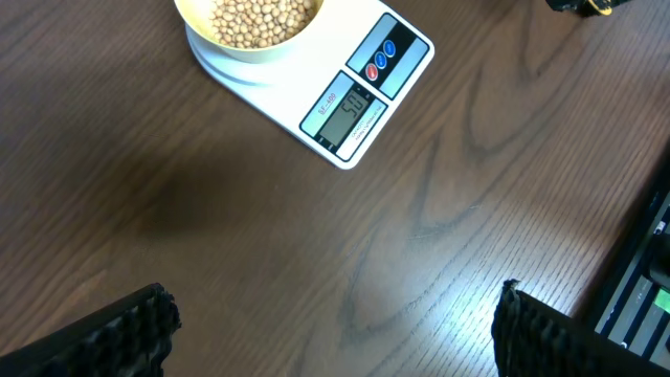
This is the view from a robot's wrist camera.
With 60 centimeters more along my pointing direction, would I still be short of the display? no
Distance, please: fingertips to the scale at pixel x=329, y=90. I need it in centimeters. 24.8 centimeters
What's the lateral misalignment of the display relative to the jaws? I need it in centimeters. 1.3 centimeters right
Where is the display vertically relative to where my hand is pointing, in the wrist camera image? I need it in centimeters. 0.1 centimeters up
